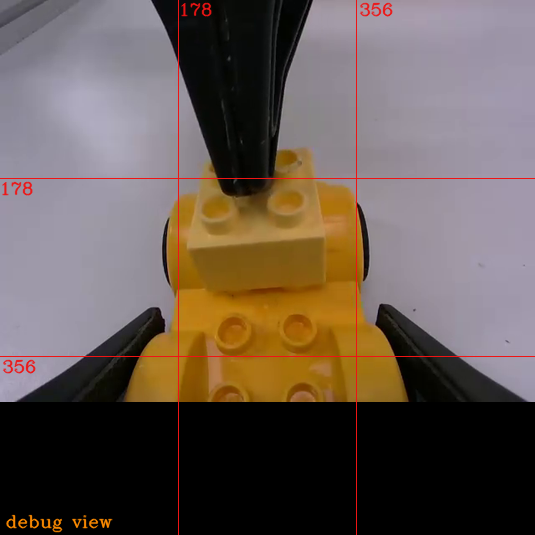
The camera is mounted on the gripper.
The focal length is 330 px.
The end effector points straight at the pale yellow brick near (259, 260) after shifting 3 millimeters left and 25 millimeters up.
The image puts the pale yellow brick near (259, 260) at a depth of 82 millimeters.
